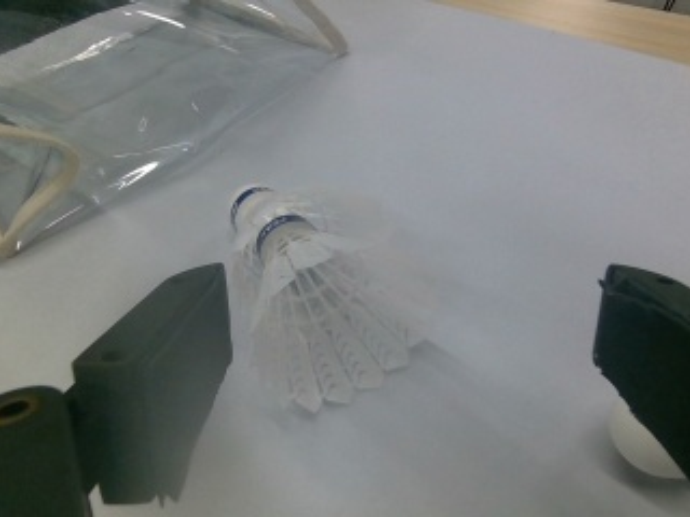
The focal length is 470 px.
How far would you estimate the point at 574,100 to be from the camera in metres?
0.25

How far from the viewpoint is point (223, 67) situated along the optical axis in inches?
13.46

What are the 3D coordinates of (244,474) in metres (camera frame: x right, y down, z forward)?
(-0.033, 0.071, 0.156)

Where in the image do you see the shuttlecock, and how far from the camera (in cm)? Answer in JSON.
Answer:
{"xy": [311, 302], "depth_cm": 19.6}

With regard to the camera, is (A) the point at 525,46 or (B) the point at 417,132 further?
(A) the point at 525,46

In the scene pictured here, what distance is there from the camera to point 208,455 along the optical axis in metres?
0.16

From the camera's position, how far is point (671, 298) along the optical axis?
0.08 m

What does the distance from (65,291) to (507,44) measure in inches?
11.48

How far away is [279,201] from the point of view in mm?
200

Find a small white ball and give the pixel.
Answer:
(643, 442)

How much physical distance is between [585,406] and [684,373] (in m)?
0.09

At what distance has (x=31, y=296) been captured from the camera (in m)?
0.23

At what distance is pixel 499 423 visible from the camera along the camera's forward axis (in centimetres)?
15.1

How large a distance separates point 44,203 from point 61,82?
176 mm

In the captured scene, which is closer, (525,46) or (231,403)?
(231,403)

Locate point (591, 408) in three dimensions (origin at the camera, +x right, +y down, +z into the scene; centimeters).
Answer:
(8.0, 4.9, 14.8)

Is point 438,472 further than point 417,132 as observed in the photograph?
No

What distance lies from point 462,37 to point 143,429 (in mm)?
320

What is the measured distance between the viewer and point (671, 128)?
0.733ft
